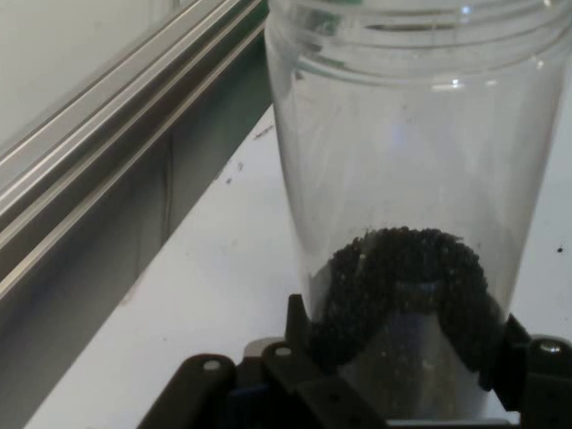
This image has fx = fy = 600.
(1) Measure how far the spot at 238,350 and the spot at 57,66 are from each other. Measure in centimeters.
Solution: ~35.4 cm
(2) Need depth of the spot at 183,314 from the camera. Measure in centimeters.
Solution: ~29.5 cm
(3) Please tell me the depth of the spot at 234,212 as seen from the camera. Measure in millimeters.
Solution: ~351 mm
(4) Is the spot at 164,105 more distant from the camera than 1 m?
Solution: No
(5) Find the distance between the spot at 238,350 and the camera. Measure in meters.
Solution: ~0.274 m
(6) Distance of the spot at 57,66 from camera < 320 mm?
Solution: No
